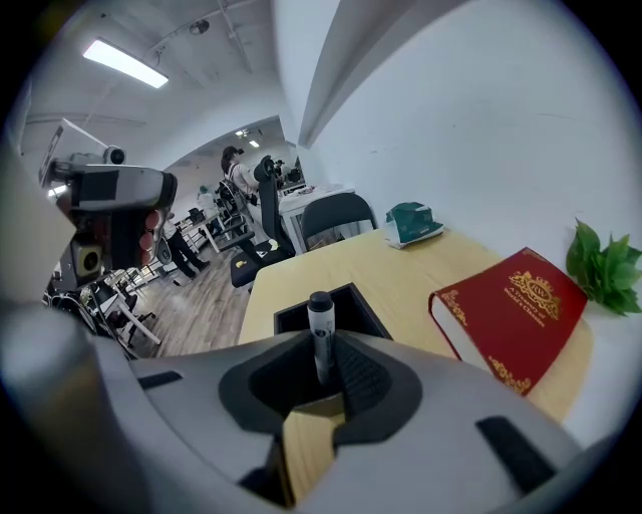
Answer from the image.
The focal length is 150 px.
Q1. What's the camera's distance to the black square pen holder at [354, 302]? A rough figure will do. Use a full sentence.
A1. Along the camera's viewing axis, the black square pen holder at [354, 302] is 15 cm out.

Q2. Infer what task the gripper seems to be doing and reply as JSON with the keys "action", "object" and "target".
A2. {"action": "place", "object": "marker", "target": "black square container"}

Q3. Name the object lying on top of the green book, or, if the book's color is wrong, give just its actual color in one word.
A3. Red

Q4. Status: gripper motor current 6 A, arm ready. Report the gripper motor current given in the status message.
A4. The gripper motor current is 6 A.

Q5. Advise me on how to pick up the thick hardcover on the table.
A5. Grip it firmly across the spine so the covers stay closed and it doesn't slip.

